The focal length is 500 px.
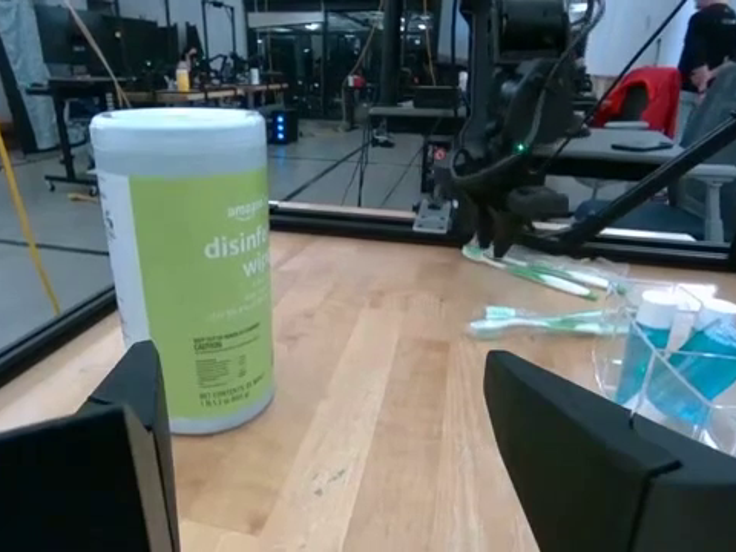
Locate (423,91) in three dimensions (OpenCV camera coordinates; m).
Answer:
(0.147, -0.494, 1.341)

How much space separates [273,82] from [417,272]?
4.73 meters

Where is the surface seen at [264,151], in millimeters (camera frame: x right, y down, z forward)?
(-65, -79, 310)

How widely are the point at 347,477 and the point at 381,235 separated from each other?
48.3cm

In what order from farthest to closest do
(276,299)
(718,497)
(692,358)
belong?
(276,299)
(692,358)
(718,497)

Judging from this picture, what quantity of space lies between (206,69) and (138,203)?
4.95m

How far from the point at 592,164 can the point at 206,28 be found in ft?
14.37

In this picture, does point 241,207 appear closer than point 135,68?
Yes

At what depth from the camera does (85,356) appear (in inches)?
16.70

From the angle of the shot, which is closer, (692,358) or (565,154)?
(692,358)

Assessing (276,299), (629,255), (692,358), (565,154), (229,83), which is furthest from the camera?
(229,83)

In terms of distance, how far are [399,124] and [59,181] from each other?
4099mm

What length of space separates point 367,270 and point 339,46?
15.142ft

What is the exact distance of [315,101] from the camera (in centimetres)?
490.8

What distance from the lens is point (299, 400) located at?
1.269 feet

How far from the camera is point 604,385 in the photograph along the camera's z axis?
424 mm

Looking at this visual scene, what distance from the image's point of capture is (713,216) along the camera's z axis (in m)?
1.77

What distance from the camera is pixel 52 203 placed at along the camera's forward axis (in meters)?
3.90

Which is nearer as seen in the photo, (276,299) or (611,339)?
(611,339)

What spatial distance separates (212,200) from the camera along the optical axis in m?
0.28

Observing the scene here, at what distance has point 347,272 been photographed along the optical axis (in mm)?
638

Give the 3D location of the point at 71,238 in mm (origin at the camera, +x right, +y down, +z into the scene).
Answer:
(-1959, -249, 3156)

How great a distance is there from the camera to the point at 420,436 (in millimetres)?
356
